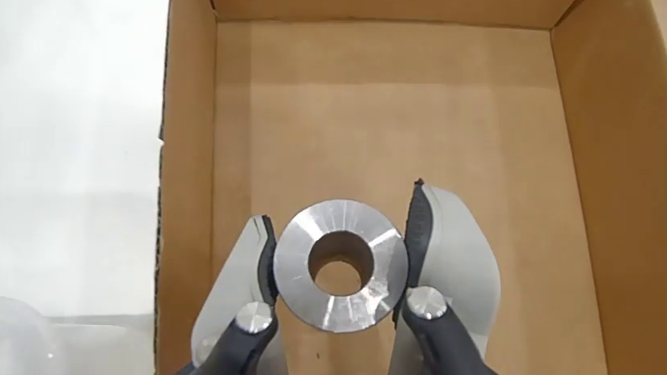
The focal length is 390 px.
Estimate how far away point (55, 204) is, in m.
0.187
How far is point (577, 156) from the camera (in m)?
0.212
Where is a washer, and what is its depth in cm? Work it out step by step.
Position in the image: (351, 232)
Endpoints: (340, 200), (340, 332)
Span in the image = 332 − 200 = 132 px
True span ≈ 3.8 cm
Depth = focal length × true span / span in the image = 390 × 3.8 / 132 = 11.2 cm
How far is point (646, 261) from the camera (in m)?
0.174
